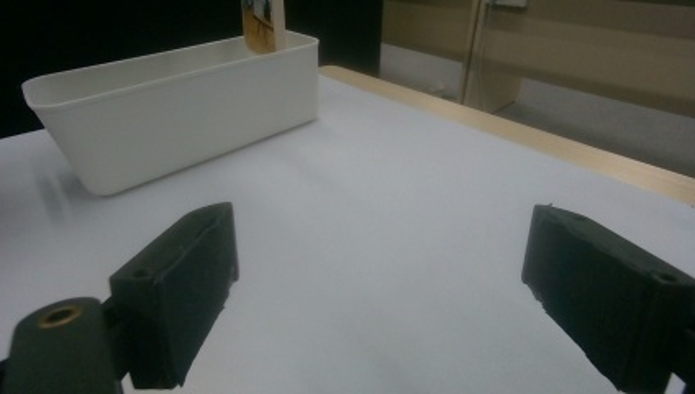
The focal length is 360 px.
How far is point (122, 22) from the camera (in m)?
0.638
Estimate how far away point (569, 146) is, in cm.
42.6
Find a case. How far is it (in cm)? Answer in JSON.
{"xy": [264, 25], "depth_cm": 38.2}
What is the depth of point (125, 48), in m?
0.659
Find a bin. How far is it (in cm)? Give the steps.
Pixel: (179, 102)
Opposite edges: (55, 143), (316, 46)
Size in the image = √((316 - 55)² + (143 - 46)²) = 278 px
Real size ≈ 26.2 cm
Distance from the camera = focal length · real size / size in the image = 360 · 26.2 / 278 = 33.9 cm
